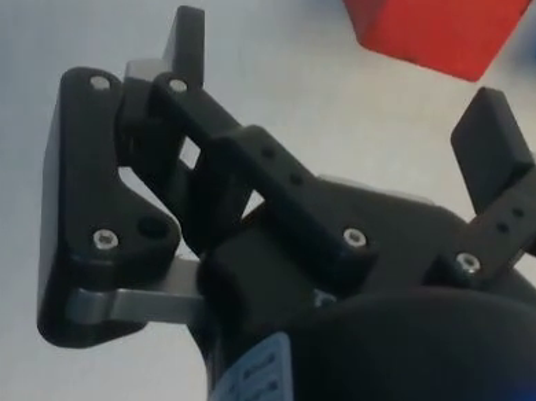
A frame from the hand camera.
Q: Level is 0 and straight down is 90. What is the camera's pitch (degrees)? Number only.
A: 49
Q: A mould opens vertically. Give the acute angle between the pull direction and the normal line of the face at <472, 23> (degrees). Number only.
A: 2
